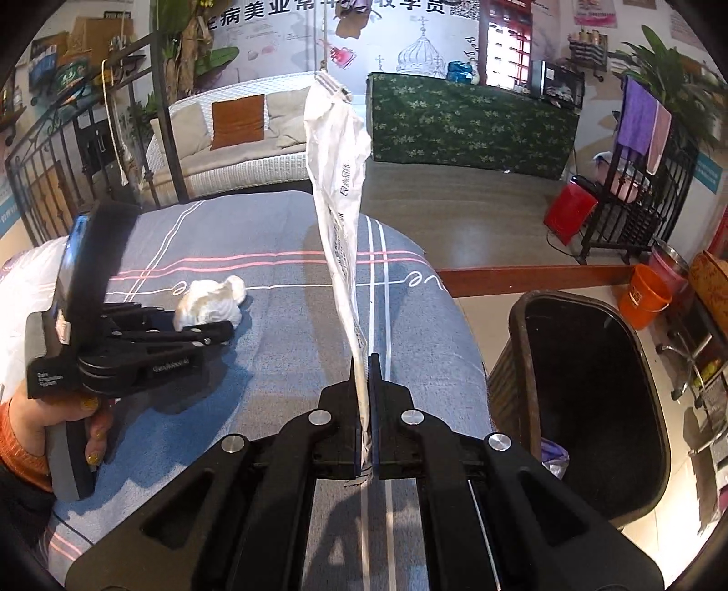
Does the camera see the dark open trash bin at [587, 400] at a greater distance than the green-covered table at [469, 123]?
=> nope
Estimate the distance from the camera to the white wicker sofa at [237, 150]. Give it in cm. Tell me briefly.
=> 124.6 cm from the camera.
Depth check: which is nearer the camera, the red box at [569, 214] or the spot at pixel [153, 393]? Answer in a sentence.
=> That's the spot at pixel [153, 393].
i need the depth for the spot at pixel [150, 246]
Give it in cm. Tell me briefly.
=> About 33.0 cm from the camera.
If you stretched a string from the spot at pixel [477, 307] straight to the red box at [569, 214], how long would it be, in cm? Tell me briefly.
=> Looks like 77.2 cm.
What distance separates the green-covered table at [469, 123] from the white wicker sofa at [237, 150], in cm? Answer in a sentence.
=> My estimate is 161.9 cm.
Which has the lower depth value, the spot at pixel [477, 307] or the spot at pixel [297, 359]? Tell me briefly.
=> The spot at pixel [297, 359].
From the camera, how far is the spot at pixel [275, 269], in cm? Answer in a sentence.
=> I'd say 27.5 cm.
